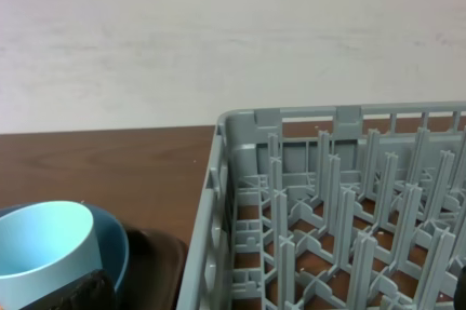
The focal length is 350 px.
Question: For 'the gripper does not have the light blue cup at pixel (x=34, y=251) on its ___ side' to be inaccurate in the camera view, which word goes in the blank, right or left?
Answer: left

Question: If the robot was trying to centre the light blue cup at pixel (x=34, y=251), did its aim overshoot to the right?
Answer: yes

